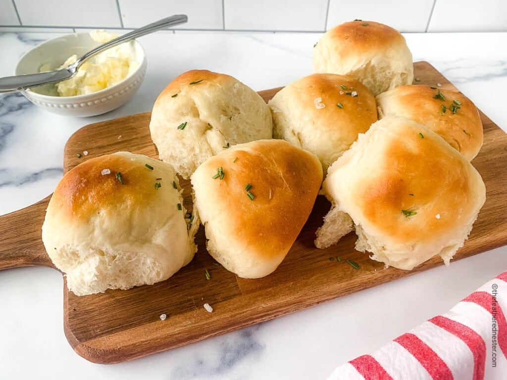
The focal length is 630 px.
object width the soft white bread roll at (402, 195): 7.2 centimeters
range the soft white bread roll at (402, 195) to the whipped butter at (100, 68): 22.2 centimeters
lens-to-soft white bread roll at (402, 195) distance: 30.1 centimeters
